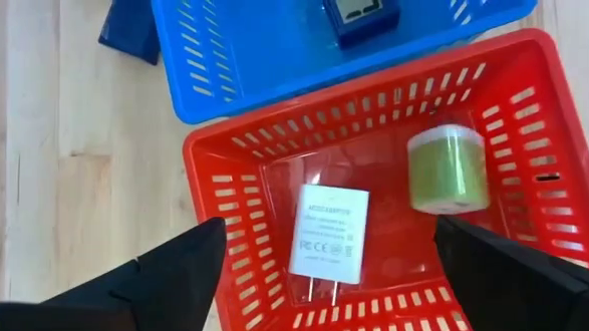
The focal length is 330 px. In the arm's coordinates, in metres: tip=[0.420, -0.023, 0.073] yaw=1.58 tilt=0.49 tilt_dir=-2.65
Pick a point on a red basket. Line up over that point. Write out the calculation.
Red basket: pixel (550, 181)
Where the gripper would land: (356, 225)
Error right in the picture ~ 0.081 m
Error up in the picture ~ 0.021 m
Picture right, in the arm's axes = (cos(yaw), sin(yaw)) = (cos(1.58), sin(1.58)) = (-0.009, 1.000)
Picture up, in the arm's axes = (-sin(yaw), cos(yaw)) = (-1.000, -0.009)
Move = error right * picture right + error up * picture up = 0.081 * (-0.009, 1.000) + 0.021 * (-1.000, -0.009) = (-0.022, 0.081) m
Target = tip + move = (0.420, -0.023) + (-0.022, 0.081) = (0.398, 0.058) m
Distance to move = sqrt((-0.022)**2 + 0.081**2) = 0.084 m
Lined up to begin with (within 0.02 m)? 0.084 >= 0.02, so no
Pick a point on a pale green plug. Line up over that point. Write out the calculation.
Pale green plug: pixel (449, 170)
Where the gripper would land: (356, 225)
Error right in the picture ~ 0.042 m
Error up in the picture ~ 0.027 m
Picture right, in the arm's axes = (cos(yaw), sin(yaw)) = (cos(1.58), sin(1.58)) = (-0.009, 1.000)
Picture up, in the arm's axes = (-sin(yaw), cos(yaw)) = (-1.000, -0.009)
Move = error right * picture right + error up * picture up = 0.042 * (-0.009, 1.000) + 0.027 * (-1.000, -0.009) = (-0.027, 0.042) m
Target = tip + move = (0.420, -0.023) + (-0.027, 0.042) = (0.393, 0.019) m
Distance to move = sqrt((-0.027)**2 + 0.042**2) = 0.050 m
Lined up to begin with (within 0.02 m)? 0.050 >= 0.02, so no
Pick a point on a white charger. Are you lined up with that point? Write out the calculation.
White charger: pixel (329, 234)
Where the gripper would land: (356, 225)
Error right in the picture ~ -0.014 m
Error up in the picture ~ -0.005 m
Picture right, in the arm's axes = (cos(yaw), sin(yaw)) = (cos(1.58), sin(1.58)) = (-0.009, 1.000)
Picture up, in the arm's axes = (-sin(yaw), cos(yaw)) = (-1.000, -0.009)
Move = error right * picture right + error up * picture up = -0.014 * (-0.009, 1.000) + (-0.005) * (-1.000, -0.009) = (0.005, -0.014) m
Target = tip + move = (0.420, -0.023) + (0.005, -0.014) = (0.425, -0.037) m
Distance to move = sqrt(0.005**2 + (-0.014)**2) = 0.015 m
Lined up (within 0.02 m)? 0.015 < 0.02, so yes
